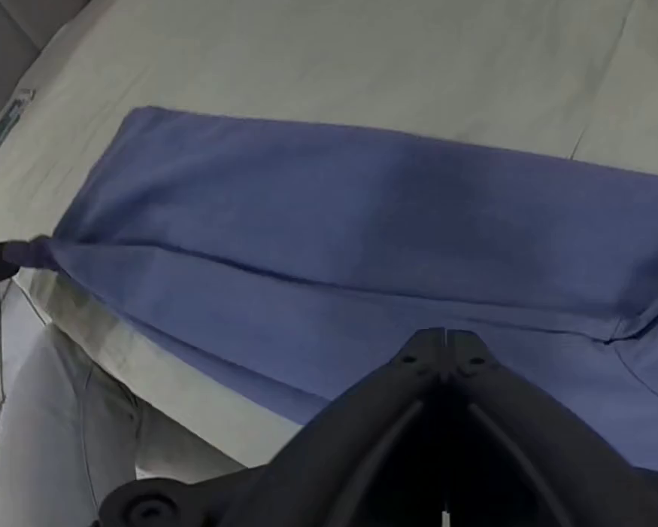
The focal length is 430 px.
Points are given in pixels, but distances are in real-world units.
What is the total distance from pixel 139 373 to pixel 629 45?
1.362ft

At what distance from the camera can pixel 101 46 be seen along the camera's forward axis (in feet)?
1.855

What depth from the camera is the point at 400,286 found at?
0.221 meters

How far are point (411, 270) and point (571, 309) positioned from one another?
8.3 cm

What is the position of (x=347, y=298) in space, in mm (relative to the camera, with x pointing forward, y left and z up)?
(229, -9, -19)

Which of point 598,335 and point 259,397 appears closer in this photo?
point 598,335

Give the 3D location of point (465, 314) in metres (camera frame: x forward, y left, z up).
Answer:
(0.198, -0.063, -0.026)

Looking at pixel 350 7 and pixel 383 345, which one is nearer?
pixel 383 345

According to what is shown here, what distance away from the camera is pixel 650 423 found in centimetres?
14.3

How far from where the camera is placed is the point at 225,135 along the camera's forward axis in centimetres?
33.2

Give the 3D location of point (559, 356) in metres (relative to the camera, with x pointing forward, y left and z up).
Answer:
(0.171, -0.098, -0.046)

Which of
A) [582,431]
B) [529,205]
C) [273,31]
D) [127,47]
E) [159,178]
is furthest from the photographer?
[127,47]

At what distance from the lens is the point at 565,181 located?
0.207 meters

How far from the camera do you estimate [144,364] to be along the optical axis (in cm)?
28.9

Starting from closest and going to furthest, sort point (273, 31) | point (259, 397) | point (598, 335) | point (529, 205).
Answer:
point (598, 335), point (529, 205), point (259, 397), point (273, 31)

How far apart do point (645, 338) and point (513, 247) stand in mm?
81

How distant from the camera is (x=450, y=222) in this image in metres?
0.226

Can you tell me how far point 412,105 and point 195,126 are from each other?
19.4 cm

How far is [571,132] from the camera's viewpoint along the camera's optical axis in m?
0.217

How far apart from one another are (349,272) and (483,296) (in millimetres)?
74

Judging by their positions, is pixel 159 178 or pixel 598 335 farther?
pixel 159 178

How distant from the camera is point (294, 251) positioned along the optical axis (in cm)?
25.8

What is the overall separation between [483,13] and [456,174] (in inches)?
6.20
